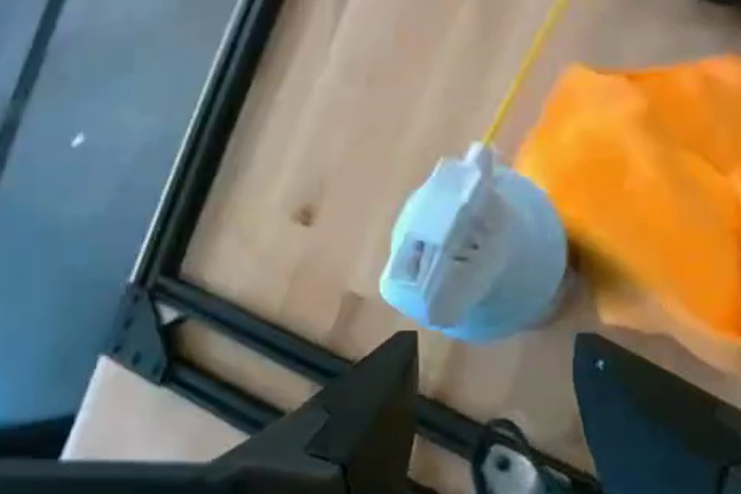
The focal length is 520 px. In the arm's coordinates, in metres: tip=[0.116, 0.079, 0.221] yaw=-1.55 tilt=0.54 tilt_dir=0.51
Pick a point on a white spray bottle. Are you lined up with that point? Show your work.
White spray bottle: pixel (467, 268)
Where the gripper would land: (563, 334)
Offset right in the picture ≈ -0.015 m
Offset up in the picture ≈ 0.022 m
Picture right, in the arm's axes = (cos(yaw), sin(yaw)) = (cos(-1.55), sin(-1.55)) = (0.021, -1.000)
Picture up, in the arm's axes = (-sin(yaw), cos(yaw)) = (1.000, 0.021)
Move = offset right × picture right + offset up × picture up = -0.015 × (0.021, -1.000) + 0.022 × (1.000, 0.021) = (0.022, 0.015) m
Target = tip + move = (0.116, 0.079) + (0.022, 0.015) = (0.138, 0.094) m
Length of the move = √(0.022² + 0.015²) = 0.027 m
Lined up (within 0.02 m)? 0.027 ≥ 0.02, so no
